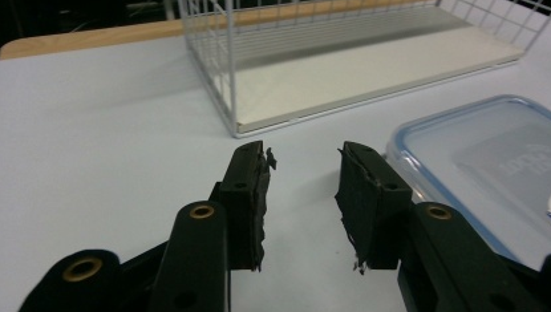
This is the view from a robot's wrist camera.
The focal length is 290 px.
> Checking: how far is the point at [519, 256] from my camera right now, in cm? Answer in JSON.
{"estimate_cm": 19.0}
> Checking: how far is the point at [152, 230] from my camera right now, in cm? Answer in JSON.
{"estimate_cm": 18.7}
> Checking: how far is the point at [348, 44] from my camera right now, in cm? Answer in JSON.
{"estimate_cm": 34.7}
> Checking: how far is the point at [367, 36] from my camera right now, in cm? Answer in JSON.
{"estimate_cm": 36.5}
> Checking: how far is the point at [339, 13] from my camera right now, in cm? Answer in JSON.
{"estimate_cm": 41.2}
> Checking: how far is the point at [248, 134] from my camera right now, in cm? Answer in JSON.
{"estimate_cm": 25.1}
